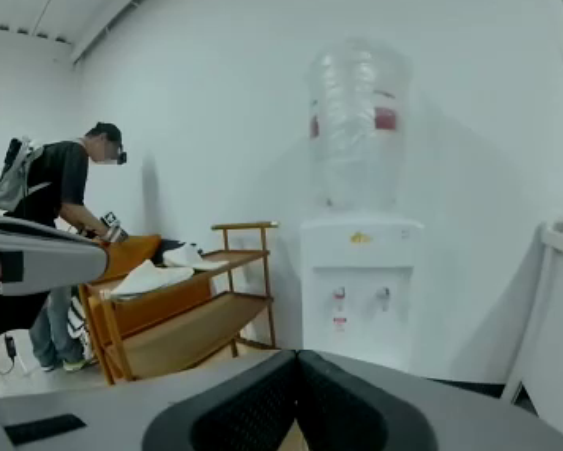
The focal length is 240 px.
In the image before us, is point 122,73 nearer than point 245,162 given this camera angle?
No

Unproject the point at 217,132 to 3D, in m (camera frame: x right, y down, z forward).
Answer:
(-0.344, -0.499, 1.224)

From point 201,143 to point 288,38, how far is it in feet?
2.31

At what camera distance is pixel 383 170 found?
55.4 cm

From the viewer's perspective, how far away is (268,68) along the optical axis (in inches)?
40.89

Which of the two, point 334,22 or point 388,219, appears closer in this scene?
point 388,219

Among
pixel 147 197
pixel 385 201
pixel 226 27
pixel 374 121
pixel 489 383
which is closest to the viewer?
pixel 374 121

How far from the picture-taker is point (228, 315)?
92.1 cm

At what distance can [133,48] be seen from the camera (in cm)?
159.8

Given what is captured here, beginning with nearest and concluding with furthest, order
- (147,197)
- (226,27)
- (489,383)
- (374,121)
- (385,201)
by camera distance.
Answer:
(374,121) → (385,201) → (489,383) → (226,27) → (147,197)

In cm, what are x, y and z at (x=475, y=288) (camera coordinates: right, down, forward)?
(72.4, 23.4, 72.2)

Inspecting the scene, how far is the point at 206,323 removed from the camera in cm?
86.0

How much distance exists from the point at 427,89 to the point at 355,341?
89.7 centimetres

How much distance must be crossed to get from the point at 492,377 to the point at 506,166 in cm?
86.0

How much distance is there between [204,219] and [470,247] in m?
1.29

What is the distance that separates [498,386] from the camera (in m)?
0.68

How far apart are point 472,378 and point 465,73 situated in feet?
4.03

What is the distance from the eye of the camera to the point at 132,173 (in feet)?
5.52

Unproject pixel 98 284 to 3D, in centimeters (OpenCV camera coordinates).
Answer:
(-56.9, 17.6, 63.7)

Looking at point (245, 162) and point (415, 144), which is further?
point (245, 162)

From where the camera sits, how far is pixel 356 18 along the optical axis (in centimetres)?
80.5

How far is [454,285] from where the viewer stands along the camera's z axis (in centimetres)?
76.1

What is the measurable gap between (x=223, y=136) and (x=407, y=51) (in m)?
0.93
